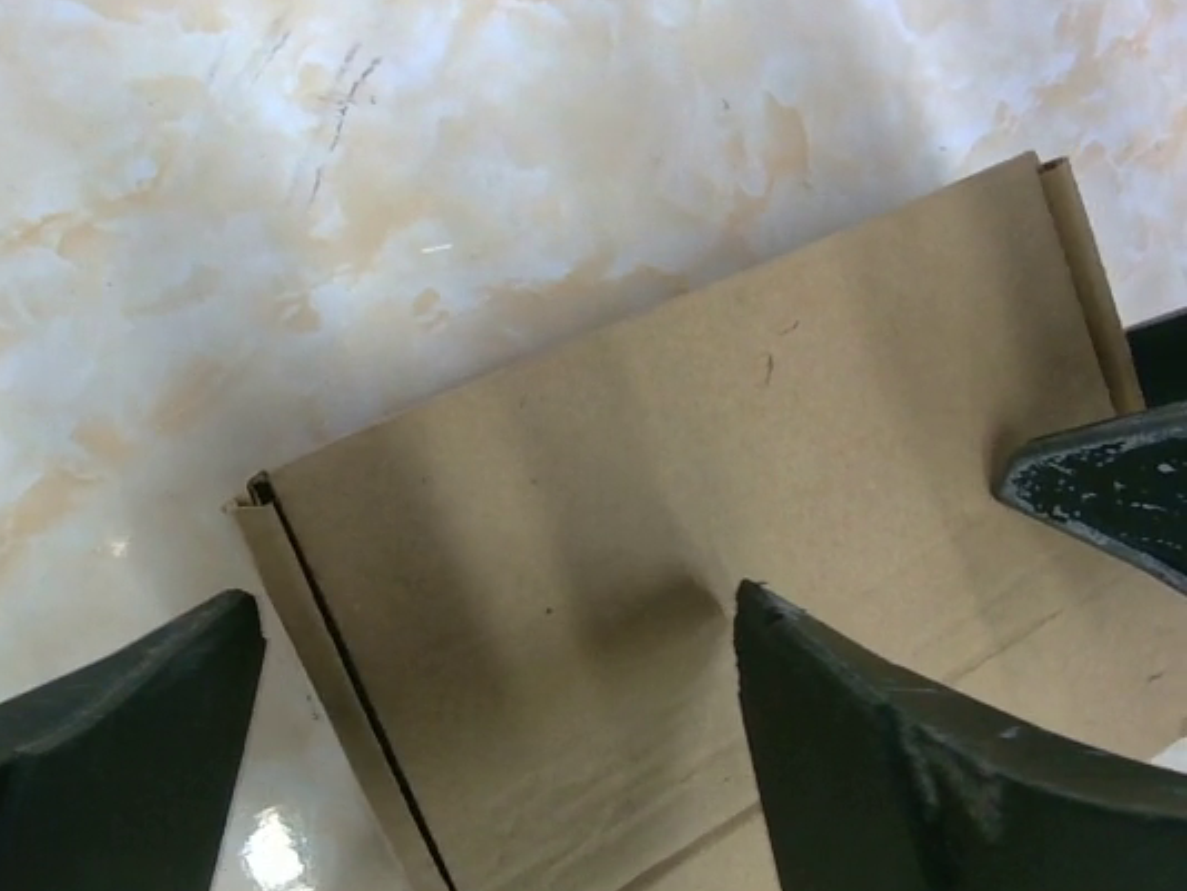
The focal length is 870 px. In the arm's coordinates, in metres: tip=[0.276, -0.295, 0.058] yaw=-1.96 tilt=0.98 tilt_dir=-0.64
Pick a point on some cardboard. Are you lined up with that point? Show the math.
Cardboard: at (503, 569)
Spot straight below the gripper: (492, 610)
Offset right in the picture ≈ -0.002 m
Offset up in the picture ≈ 0.007 m
Picture right, in the arm's axes = (cos(yaw), sin(yaw)) = (cos(-1.96), sin(-1.96)) = (-0.379, -0.925)
Picture up, in the arm's axes = (-sin(yaw), cos(yaw)) = (0.925, -0.379)
Move = offset right × picture right + offset up × picture up = -0.002 × (-0.379, -0.925) + 0.007 × (0.925, -0.379) = (0.007, -0.001) m
New position = tip + move = (0.276, -0.295) + (0.007, -0.001) = (0.283, -0.296) m
Length of the move = √(0.007² + (-0.001)²) = 0.007 m
Lined up (within 0.02 m)? 0.007 < 0.02, so yes
